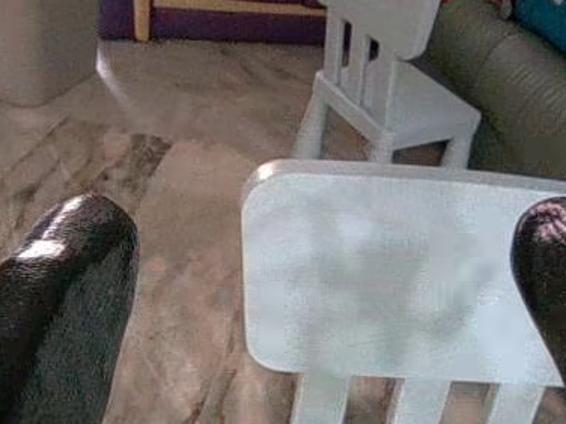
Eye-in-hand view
Compute the norm of the vector from the surface at [380, 259] to the surface at [443, 200].
[A] 0.07 m
[B] 0.37 m
[C] 0.12 m
[D] 0.21 m
Answer:
A
Tell me the distance between the camera and the surface at [380, 259].
[A] 2.37 m
[B] 0.81 m
[C] 0.48 m
[D] 1.39 m
Answer:
C
Find the distance between the surface at [443, 200] and the camera.
[A] 0.46 m
[B] 0.31 m
Answer:
A
Distance of the surface at [121, 415] from the lens?
[A] 2.01 m
[B] 0.96 m
[C] 1.39 m
[D] 0.66 m
Answer:
B
The surface at [203, 298] to the surface at [396, 358], how far?
[A] 1.36 m
[B] 2.68 m
[C] 0.69 m
Answer:
C
